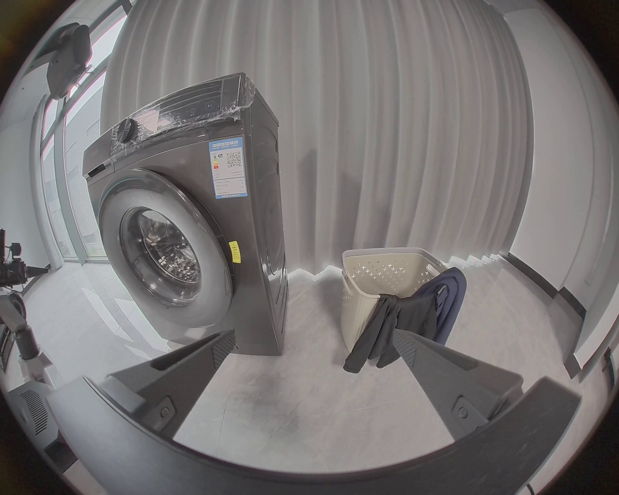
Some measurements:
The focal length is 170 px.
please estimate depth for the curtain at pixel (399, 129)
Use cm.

roughly 67.8cm

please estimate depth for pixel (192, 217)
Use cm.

roughly 29.0cm

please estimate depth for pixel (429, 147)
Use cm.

roughly 72.7cm

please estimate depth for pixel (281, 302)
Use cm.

roughly 65.4cm

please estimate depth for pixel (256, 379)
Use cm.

roughly 50.7cm

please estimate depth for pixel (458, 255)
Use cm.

roughly 113.3cm

